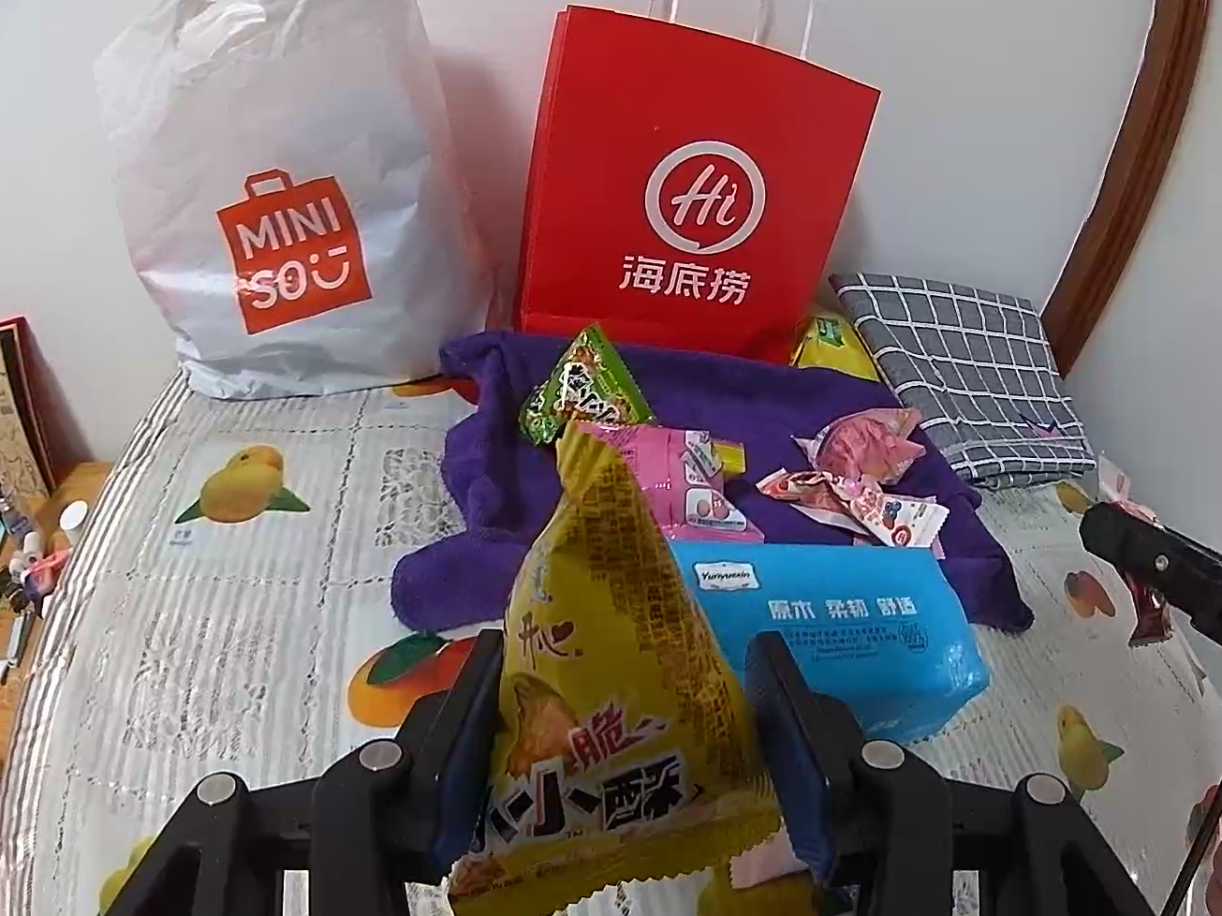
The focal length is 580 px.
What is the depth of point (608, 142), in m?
0.313
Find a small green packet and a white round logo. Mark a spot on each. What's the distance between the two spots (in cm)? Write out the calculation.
Small green packet: at (590, 386), depth: about 33.3 cm
White round logo: at (704, 196), depth: about 34.8 cm
Gap in the image plane: about 15.6 cm
Depth gap = 34.8 - 33.3 = 1.5 cm
Straight-line distance = sqrt(gap in the image plane^2 + depth gap^2) = sqrt(15.6^2 + 1.5^2) = 15.7 cm
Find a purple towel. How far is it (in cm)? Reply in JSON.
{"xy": [501, 479], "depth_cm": 30.4}
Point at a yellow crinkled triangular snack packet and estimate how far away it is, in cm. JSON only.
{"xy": [626, 766], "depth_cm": 8.4}
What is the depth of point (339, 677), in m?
0.225
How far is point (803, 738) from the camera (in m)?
0.079
